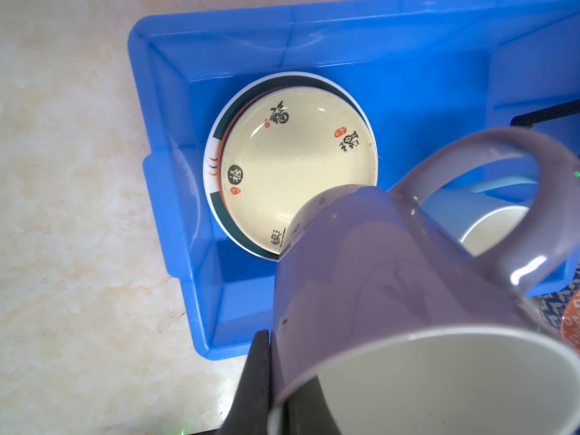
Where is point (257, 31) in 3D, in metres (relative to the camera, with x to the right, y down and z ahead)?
(-0.022, -0.116, 0.158)

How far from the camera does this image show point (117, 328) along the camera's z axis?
0.289m

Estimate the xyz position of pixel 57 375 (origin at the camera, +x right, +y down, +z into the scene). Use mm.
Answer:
(-290, 183, 290)

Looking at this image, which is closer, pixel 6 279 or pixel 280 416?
pixel 280 416

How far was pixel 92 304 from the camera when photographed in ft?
0.904

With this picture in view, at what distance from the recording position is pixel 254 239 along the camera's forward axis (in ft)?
0.799

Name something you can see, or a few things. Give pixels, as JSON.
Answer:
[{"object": "light-blue mug", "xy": [466, 214]}, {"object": "lavender mug", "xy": [393, 270]}]

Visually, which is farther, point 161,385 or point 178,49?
point 161,385

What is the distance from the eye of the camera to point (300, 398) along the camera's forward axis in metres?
0.064

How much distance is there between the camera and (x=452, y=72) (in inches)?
11.02

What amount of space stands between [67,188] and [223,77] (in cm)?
19.6

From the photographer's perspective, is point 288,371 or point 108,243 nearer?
point 288,371

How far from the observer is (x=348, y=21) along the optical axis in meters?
0.165

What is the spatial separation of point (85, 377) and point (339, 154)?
0.399 m

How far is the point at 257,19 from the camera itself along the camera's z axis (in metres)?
0.152

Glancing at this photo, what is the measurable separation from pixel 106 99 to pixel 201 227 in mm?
154

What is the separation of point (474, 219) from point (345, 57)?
0.179 meters

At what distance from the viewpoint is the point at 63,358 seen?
11.24 inches
